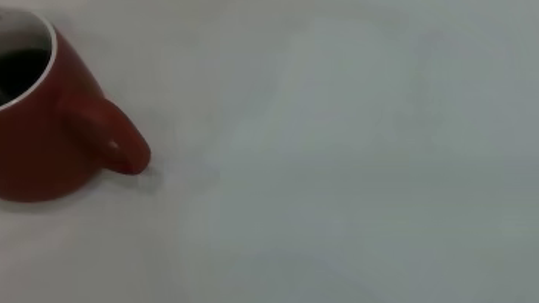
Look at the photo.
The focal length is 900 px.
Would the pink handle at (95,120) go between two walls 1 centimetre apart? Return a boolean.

False

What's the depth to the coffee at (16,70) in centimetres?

55.3 centimetres.

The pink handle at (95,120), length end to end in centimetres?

5.9 centimetres.

